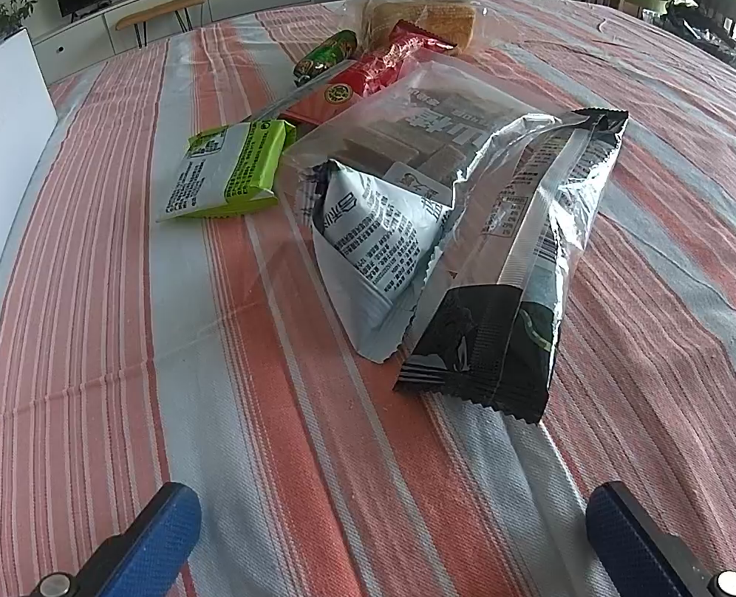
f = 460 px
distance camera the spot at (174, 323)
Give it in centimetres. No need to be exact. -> Roughly 15 cm.
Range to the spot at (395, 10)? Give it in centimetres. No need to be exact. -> Roughly 29 cm.
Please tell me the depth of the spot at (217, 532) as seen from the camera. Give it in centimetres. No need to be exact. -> Roughly 10 cm.
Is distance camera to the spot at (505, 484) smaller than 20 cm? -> Yes.
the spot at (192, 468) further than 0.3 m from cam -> No.
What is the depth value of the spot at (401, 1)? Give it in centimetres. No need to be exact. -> Roughly 29 cm.
